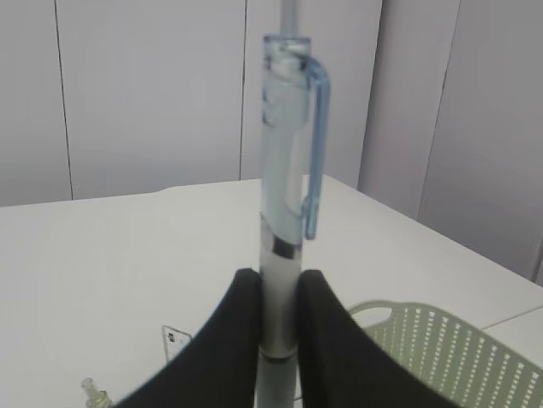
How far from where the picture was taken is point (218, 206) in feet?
2.68

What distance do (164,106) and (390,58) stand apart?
0.64 metres

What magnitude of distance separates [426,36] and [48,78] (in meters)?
0.86

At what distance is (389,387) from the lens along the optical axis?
6.7cm

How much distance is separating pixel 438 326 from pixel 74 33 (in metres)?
0.76

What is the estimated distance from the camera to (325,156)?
118.7 centimetres

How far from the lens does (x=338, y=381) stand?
6.9 centimetres

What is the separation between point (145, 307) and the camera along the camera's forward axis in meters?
0.51

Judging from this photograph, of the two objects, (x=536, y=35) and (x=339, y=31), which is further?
(x=339, y=31)

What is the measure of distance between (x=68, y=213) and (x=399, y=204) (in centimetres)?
86.8

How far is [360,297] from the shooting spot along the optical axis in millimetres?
560

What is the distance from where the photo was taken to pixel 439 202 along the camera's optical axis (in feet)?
3.60

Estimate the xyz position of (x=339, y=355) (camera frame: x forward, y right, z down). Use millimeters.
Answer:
(78, 12, 27)

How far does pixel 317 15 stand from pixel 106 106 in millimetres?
543

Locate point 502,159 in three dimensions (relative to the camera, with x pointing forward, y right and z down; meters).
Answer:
(0.926, 0.504, -0.099)

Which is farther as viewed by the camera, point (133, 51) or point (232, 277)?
point (133, 51)

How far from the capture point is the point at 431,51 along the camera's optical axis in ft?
3.42

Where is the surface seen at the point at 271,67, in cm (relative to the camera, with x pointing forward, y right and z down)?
(9.4, 0.0, -3.1)

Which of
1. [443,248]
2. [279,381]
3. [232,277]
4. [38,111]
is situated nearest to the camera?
[279,381]

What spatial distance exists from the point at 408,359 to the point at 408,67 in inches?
35.06

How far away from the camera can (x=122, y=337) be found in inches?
17.85

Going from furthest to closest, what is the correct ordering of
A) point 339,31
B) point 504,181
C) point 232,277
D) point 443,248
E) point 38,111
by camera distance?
point 339,31, point 504,181, point 38,111, point 443,248, point 232,277

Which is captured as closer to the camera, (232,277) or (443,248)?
(232,277)
